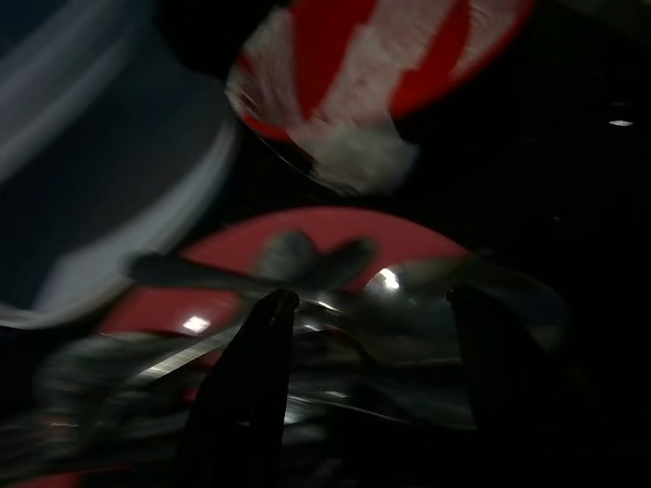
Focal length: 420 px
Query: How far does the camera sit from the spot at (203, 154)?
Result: 25.0 centimetres
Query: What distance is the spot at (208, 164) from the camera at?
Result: 24.8 centimetres
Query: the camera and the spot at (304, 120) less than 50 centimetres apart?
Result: yes
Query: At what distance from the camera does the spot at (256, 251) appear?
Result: 18.3 centimetres
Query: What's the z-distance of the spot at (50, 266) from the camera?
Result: 23.7 centimetres
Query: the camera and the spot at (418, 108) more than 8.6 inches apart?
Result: no
